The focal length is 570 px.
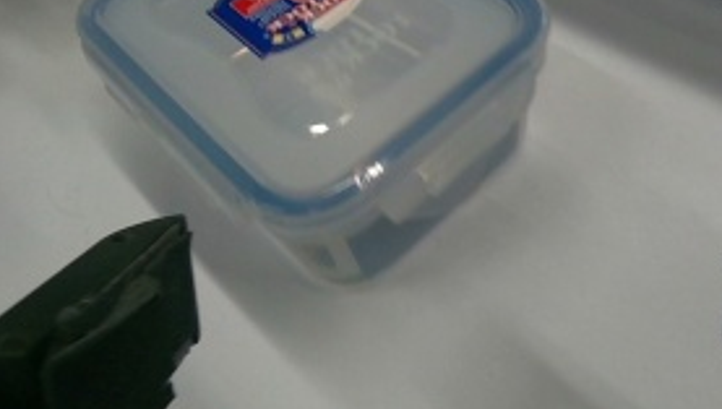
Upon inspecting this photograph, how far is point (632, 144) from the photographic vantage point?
17.0 centimetres

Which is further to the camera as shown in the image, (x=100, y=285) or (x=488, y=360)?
(x=488, y=360)

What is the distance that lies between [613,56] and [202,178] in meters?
0.144

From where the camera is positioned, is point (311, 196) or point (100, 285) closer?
point (100, 285)

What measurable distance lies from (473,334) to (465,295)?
1.1 cm

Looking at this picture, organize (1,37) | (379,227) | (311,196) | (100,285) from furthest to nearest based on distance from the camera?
(1,37)
(379,227)
(311,196)
(100,285)

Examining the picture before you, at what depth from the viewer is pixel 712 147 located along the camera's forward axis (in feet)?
0.538

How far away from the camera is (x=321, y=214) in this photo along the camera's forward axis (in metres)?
0.121

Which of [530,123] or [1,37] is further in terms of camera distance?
[1,37]

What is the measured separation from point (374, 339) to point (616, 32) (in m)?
0.139

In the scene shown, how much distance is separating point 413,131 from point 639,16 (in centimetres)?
12.7

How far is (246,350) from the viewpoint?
162 millimetres

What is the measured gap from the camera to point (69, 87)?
0.791 feet

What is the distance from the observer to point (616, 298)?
14.6cm

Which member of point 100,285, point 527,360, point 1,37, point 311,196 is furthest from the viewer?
point 1,37

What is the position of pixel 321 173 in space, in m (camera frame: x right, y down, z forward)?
(-0.008, -0.007, 0.123)

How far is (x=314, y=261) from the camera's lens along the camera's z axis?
172 mm

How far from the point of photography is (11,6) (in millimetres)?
282

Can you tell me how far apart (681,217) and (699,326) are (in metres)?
0.033

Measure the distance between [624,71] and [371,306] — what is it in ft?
0.385

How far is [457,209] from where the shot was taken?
6.74 inches

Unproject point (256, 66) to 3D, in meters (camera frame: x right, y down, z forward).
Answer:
(-0.026, -0.034, 0.144)

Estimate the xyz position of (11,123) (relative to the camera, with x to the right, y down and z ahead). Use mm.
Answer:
(-137, -32, 236)
